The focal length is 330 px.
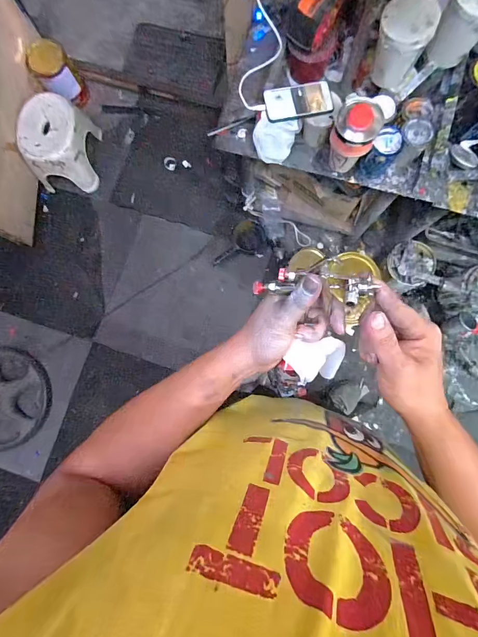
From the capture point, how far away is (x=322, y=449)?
311 mm

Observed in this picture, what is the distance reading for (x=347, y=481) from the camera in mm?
279

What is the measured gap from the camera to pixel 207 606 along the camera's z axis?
0.166m

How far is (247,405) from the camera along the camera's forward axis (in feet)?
1.307

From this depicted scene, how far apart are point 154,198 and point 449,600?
1697 mm

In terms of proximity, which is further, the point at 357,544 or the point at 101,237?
the point at 101,237

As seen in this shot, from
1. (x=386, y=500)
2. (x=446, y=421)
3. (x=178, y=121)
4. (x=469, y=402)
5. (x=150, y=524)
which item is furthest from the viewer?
(x=178, y=121)

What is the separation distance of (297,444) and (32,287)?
1.697 metres

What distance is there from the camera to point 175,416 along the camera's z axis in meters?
0.359

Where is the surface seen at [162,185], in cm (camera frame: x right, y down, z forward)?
(-36.4, -63.8, 158.0)

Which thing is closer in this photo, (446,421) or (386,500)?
(386,500)

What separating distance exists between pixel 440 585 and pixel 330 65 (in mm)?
1114

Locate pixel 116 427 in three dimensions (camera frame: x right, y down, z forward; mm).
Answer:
(-136, 120, 365)

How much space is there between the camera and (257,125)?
805 millimetres

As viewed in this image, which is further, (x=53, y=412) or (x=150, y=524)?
(x=53, y=412)

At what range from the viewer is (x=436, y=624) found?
18.1cm

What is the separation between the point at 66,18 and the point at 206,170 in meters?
1.083

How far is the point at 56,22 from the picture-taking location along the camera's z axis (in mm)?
1620

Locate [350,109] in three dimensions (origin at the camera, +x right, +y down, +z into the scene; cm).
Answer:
(24.3, -45.3, 71.5)

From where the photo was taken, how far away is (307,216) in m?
1.303

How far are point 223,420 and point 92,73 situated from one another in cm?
186.8

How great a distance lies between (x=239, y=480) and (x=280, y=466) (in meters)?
0.043

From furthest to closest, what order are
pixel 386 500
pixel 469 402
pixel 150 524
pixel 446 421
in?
pixel 469 402, pixel 446 421, pixel 386 500, pixel 150 524
